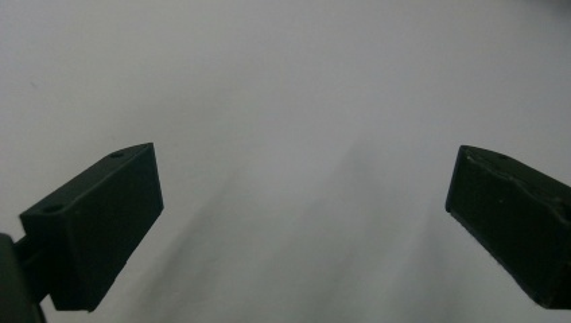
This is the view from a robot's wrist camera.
Input: camera distance: point column 309, row 206 less than point column 259, row 84? Return a boolean.
Output: True
Input: camera distance: point column 280, row 24 less than point column 349, row 150? Return a boolean.
Output: False
Input: camera distance: point column 380, row 30 less than point column 271, row 191? Return a boolean.
Output: False
